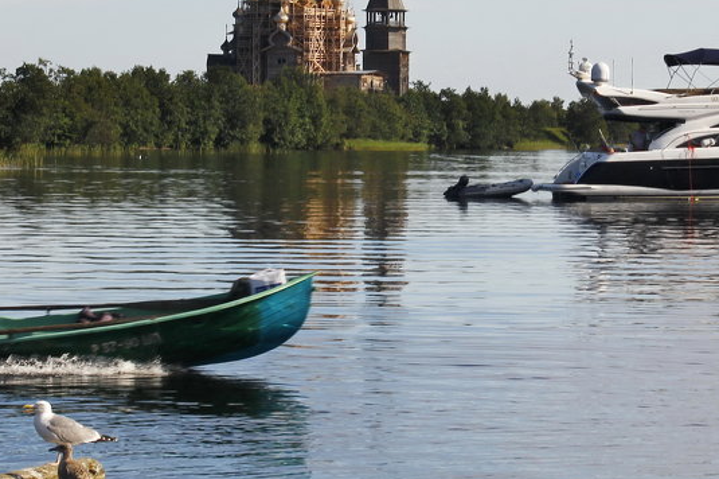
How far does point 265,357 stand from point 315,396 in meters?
3.55

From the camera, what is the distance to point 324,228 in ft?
175

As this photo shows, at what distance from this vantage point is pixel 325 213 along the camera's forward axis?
61839 millimetres

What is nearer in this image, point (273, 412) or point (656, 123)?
point (273, 412)

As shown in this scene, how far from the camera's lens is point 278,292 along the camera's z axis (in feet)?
69.4

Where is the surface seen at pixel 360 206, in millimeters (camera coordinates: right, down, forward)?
(55, -1370, 67976)

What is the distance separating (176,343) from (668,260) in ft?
79.8

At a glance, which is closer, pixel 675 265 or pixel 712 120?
pixel 675 265

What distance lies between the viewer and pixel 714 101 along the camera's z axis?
2735 inches

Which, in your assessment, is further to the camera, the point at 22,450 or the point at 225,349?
the point at 225,349

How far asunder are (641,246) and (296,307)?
27702 mm

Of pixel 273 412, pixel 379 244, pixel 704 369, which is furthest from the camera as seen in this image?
pixel 379 244

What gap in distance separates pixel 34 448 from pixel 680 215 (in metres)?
50.1

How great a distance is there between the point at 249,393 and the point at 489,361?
4416 millimetres

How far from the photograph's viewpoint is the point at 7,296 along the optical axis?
3111cm

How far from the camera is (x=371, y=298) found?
106 ft

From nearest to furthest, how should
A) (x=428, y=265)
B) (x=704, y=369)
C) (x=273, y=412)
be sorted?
(x=273, y=412), (x=704, y=369), (x=428, y=265)

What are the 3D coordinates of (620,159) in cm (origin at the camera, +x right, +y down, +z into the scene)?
(1117, -342, 6986)

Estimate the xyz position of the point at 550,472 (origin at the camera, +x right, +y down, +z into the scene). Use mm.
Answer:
(1847, 2257, 15715)

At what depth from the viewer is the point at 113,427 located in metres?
17.8

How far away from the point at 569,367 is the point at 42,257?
1969 centimetres

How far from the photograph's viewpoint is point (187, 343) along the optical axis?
69.5ft

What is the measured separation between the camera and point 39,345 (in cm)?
2054
